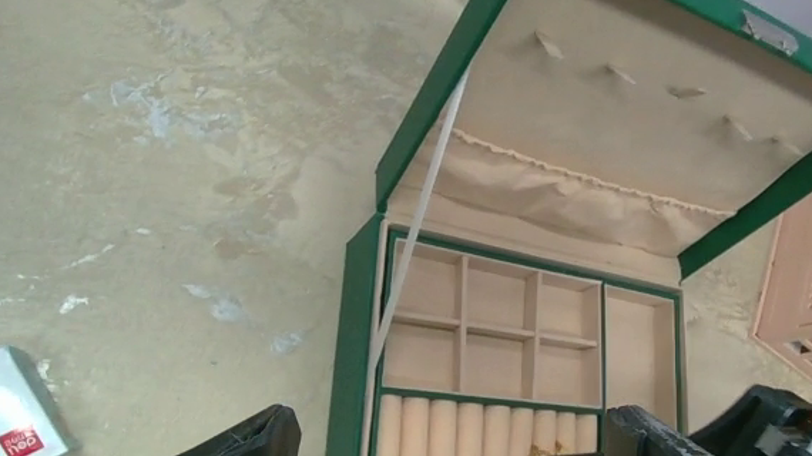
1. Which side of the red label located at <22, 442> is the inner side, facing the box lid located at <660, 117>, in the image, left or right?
right
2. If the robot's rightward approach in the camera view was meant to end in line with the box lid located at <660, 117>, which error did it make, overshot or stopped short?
stopped short
